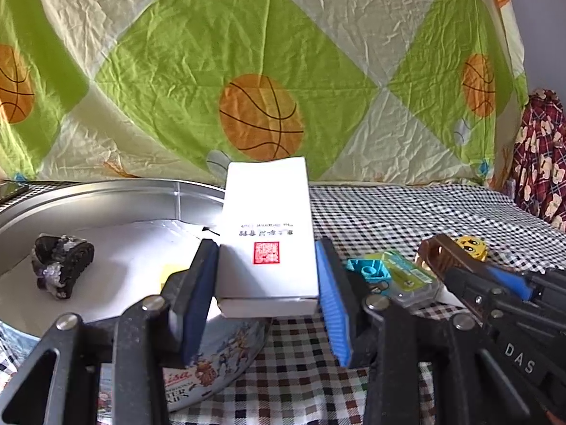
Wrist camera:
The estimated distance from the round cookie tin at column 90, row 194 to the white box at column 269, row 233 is 283 mm.
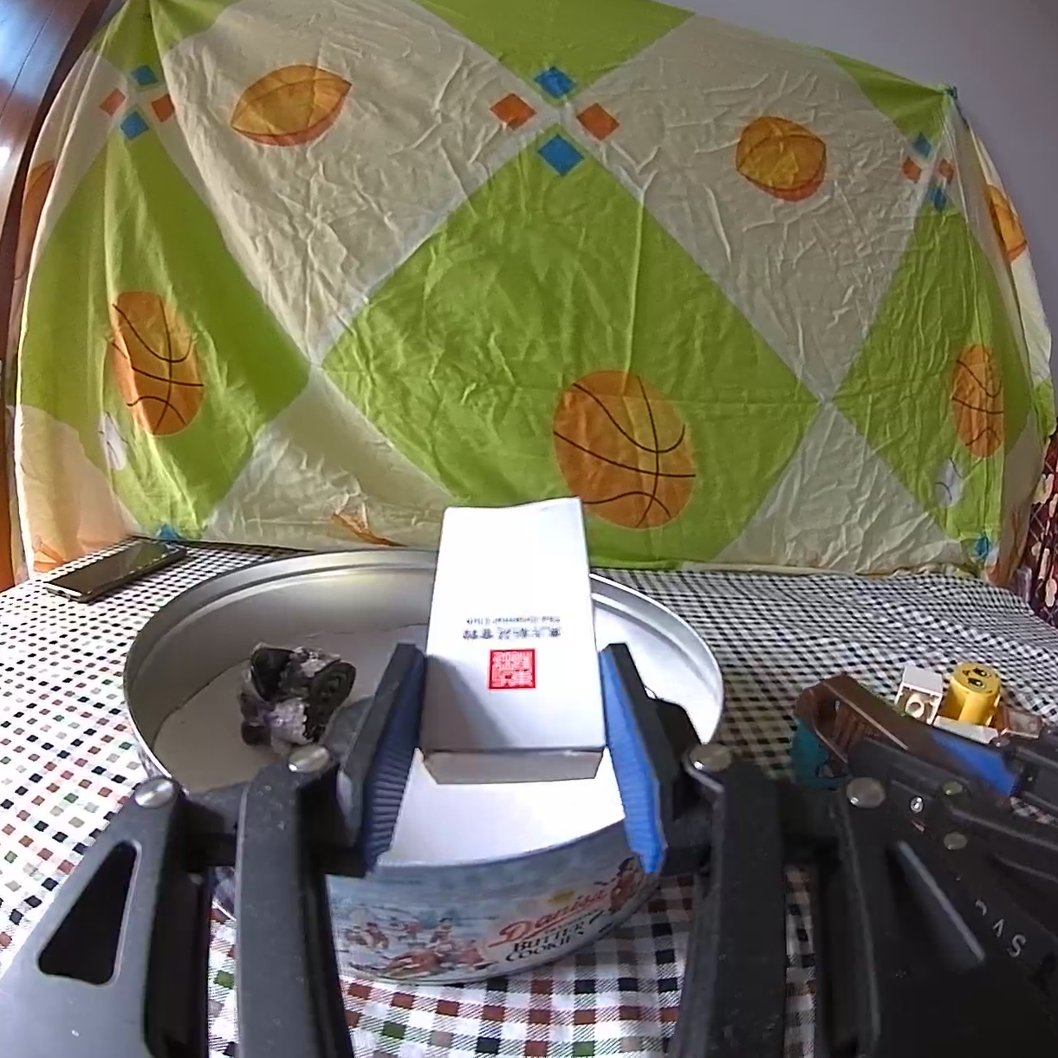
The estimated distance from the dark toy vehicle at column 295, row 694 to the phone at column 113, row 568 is 348 mm.
